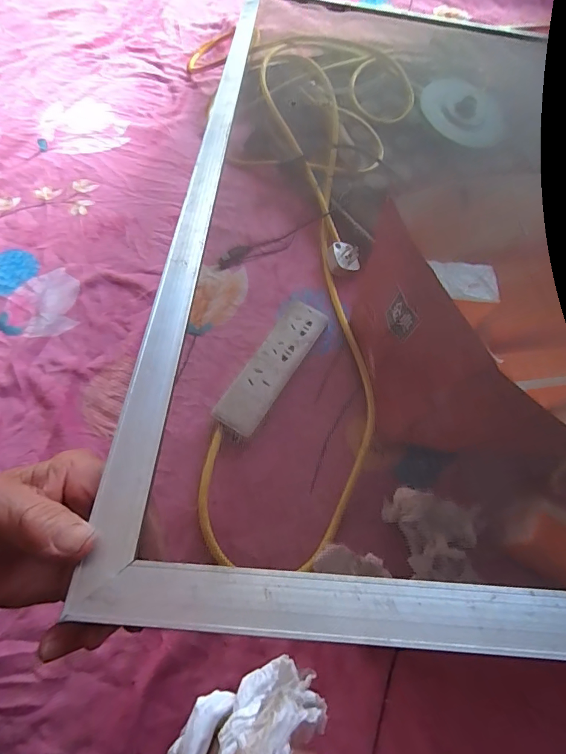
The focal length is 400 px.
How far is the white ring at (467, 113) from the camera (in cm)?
66.6
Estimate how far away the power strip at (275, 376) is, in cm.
48.4
